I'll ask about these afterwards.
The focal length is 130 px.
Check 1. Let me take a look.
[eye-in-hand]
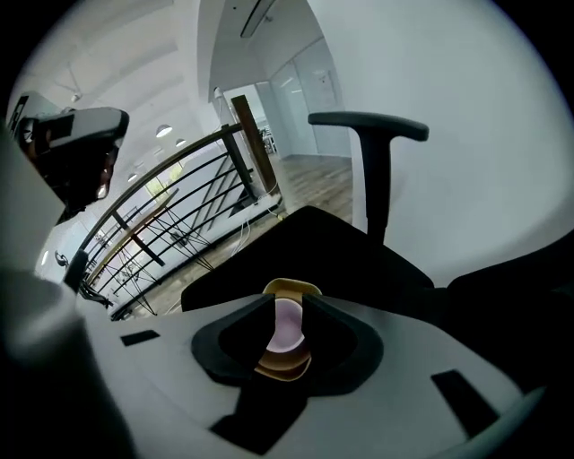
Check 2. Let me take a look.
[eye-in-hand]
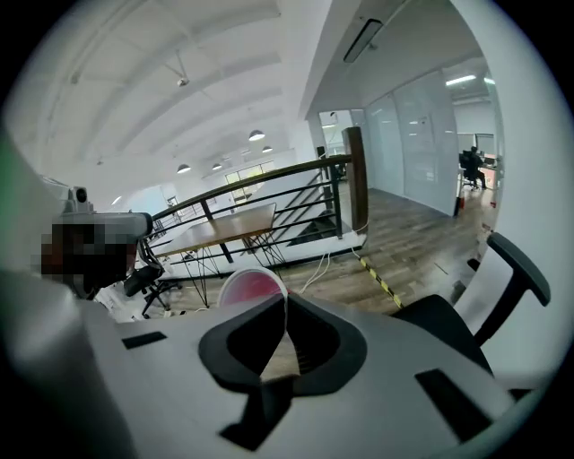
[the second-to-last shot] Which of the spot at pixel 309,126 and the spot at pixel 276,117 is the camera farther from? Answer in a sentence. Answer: The more distant is the spot at pixel 276,117.
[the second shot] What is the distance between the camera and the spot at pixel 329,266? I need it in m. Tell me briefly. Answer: Around 1.35 m.
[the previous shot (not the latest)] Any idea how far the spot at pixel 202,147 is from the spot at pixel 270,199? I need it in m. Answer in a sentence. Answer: It comes to 0.95 m.
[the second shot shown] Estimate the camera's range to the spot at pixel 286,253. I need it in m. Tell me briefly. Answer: Looks like 1.58 m.
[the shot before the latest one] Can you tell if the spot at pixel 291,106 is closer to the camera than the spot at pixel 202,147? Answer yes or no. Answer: No
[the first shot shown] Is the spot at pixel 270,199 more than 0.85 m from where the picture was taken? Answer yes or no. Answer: Yes
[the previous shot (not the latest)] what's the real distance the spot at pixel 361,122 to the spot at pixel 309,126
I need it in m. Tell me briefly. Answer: Straight line: 3.41 m.
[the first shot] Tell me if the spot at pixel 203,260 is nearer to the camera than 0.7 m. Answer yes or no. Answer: No
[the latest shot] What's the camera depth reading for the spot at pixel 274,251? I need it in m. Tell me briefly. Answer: Depth: 1.61 m.
